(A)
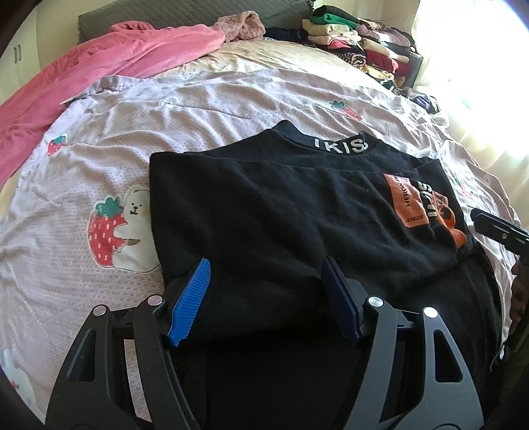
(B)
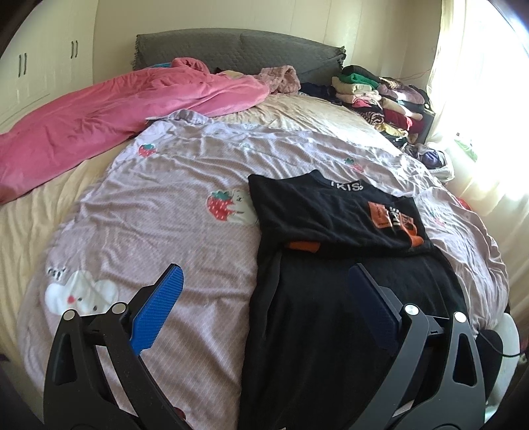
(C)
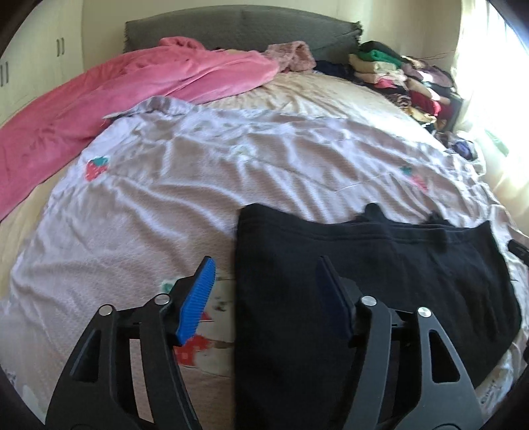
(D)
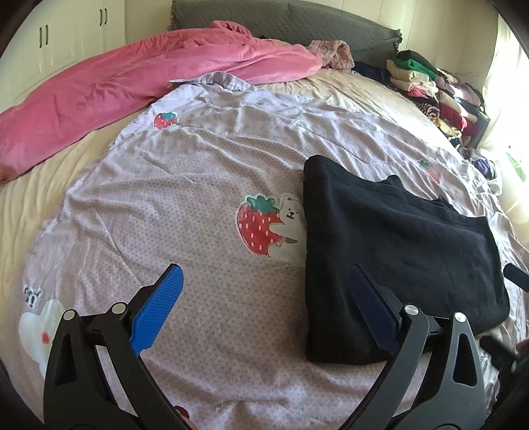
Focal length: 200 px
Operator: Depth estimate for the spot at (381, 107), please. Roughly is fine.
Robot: 66 centimeters
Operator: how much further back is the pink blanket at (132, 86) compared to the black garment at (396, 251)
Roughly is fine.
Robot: 23 centimeters
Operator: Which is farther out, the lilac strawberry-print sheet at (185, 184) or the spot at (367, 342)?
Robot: the lilac strawberry-print sheet at (185, 184)
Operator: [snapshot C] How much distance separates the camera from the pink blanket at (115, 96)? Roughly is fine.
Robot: 37 centimeters
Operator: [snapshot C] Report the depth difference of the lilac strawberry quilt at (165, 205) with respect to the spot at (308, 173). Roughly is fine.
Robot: -5 centimeters
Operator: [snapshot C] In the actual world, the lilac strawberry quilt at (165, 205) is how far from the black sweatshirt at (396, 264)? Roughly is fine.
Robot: 25 centimeters
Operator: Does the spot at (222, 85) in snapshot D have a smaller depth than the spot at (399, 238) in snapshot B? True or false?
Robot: false
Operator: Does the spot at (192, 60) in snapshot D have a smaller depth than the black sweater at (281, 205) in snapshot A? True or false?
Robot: false
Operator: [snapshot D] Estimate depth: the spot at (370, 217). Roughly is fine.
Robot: 19 centimeters
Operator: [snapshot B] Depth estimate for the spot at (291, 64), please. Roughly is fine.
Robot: 162 centimeters
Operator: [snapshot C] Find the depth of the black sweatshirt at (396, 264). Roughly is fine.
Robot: 17 centimeters
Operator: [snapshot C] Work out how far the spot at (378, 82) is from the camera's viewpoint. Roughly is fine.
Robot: 114 centimeters
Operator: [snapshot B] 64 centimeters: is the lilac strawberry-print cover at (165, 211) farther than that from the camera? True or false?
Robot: false
